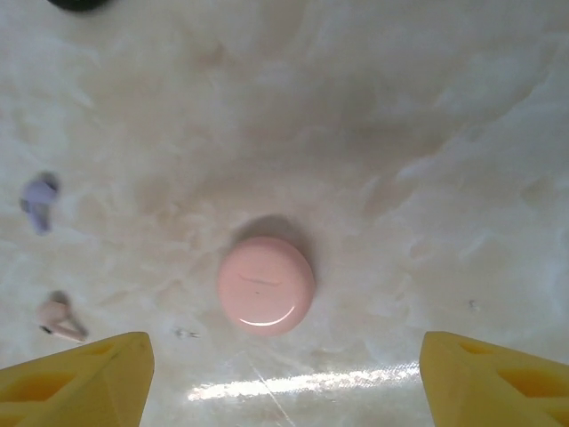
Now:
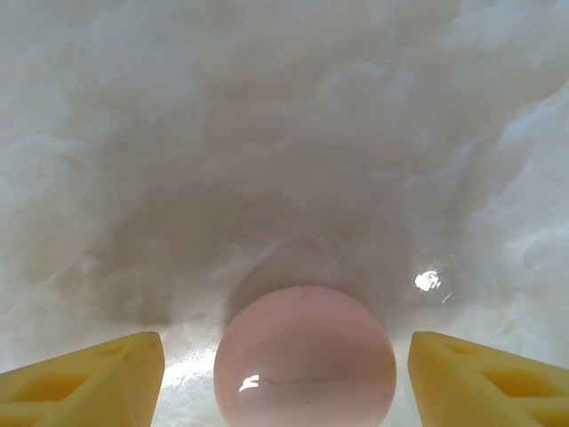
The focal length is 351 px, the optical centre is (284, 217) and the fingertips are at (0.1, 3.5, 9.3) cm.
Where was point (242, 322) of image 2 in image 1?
[234, 255]
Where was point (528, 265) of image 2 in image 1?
[414, 256]
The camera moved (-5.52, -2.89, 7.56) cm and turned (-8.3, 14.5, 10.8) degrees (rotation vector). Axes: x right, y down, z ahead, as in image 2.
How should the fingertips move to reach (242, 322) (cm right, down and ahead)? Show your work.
In image 1: (234, 255)
Lens distortion: small
With the camera's turn undone = (234, 255) rotated by (8.3, -14.5, -10.8) degrees = (143, 223)
Shift in x = 143 - 242 = -99 px
Pixels from centre = 143 - 284 = -141 px
Depth = (focal length · move right - pixels from centre · move ahead) / shift = (351 · (-5.52) - (-141) · 7.56) / (-99) = (-1937.52 - (-1065.96)) / (-99) = -871.56 / (-99) = 8.8 cm
Right of the camera = (x - centre x) · depth / focal length = (242 - 284) · 8.8 / 351 = -1.1 cm
Down from the camera = (y - centre y) · depth / focal length = (322 - 217) · 8.8 / 351 = 2.6 cm
Offset = (right, down, depth) - fingertips = (-1.1, 2.6, 8.8) - (0.1, 3.5, 9.3) = (-1.2, -0.9, -0.5) cm
Between the fingers? maybe
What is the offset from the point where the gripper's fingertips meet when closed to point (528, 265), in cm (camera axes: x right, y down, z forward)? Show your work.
In image 1: (414, 256)
Lens distortion: small
With the camera's turn undone = (414, 256) rotated by (8.3, -14.5, -10.8) degrees = (320, 189)
Shift in x = 320 - 528 = -208 px
Pixels from centre = 320 - 284 = 36 px
Depth = (focal length · move right - pixels from centre · move ahead) / shift = (351 · (-5.52) - 36 · 7.56) / (-208) = (-1937.52 - 272.16) / (-208) = -2209.68 / (-208) = 10.6 cm
Right of the camera = (x - centre x) · depth / focal length = (528 - 284) · 10.6 / 351 = 7.4 cm
Down from the camera = (y - centre y) · depth / focal length = (265 - 217) · 10.6 / 351 = 1.4 cm
Offset = (right, down, depth) - fingertips = (7.4, 1.4, 10.6) - (0.1, 3.5, 9.3) = (7.3, -2.1, 1.3) cm
Between the fingers? no
